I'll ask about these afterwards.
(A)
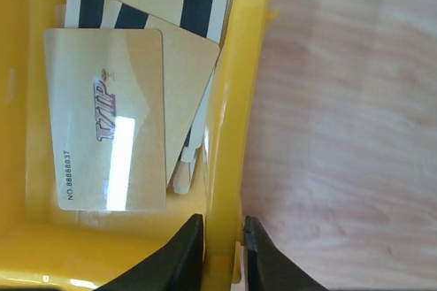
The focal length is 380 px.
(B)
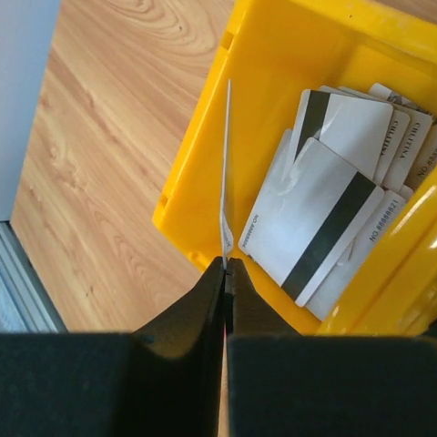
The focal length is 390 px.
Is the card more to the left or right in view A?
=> left
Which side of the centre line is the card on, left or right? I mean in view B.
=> right
